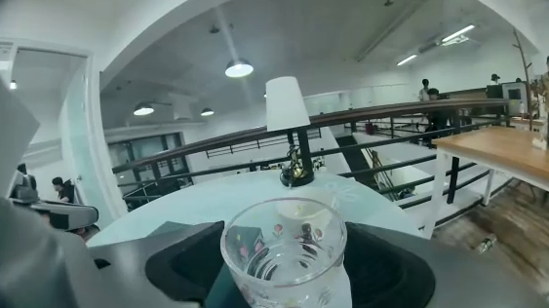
depth at the white-shaded lamp near 286,110 = 19 inches
the white-shaded lamp near 286,110 width (real) = 5 inches
